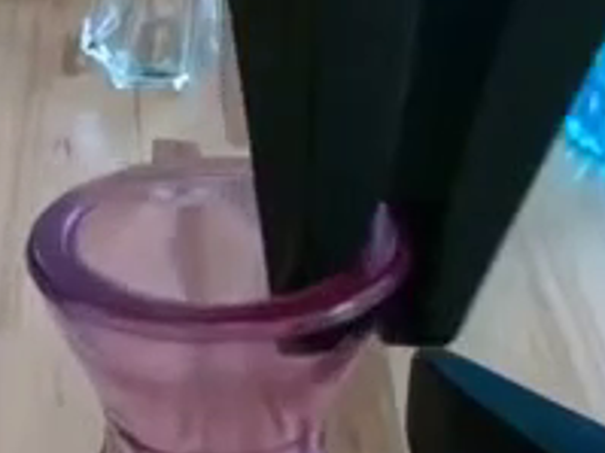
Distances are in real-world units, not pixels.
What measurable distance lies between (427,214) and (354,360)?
16 millimetres

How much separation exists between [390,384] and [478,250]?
27.5 cm

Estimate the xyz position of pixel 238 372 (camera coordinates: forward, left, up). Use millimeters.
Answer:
(88, 6, -13)

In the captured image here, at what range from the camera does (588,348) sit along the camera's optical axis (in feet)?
1.33

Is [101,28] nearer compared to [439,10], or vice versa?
[439,10]

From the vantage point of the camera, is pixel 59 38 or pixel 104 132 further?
pixel 59 38

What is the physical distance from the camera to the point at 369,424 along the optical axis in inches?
13.88

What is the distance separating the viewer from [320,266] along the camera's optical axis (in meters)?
0.10

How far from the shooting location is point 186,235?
10.6cm

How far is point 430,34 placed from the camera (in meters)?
0.10

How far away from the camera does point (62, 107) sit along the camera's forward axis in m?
0.43

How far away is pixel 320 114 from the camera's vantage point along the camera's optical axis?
93mm

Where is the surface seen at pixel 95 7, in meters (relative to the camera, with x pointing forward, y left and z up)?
(0.455, 0.098, 0.103)

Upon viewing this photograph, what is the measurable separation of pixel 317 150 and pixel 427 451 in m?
0.03

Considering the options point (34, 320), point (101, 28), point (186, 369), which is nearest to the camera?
point (186, 369)

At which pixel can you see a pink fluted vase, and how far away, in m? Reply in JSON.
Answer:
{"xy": [217, 451], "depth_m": 0.095}

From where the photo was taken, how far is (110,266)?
0.324ft

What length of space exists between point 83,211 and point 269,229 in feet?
0.06
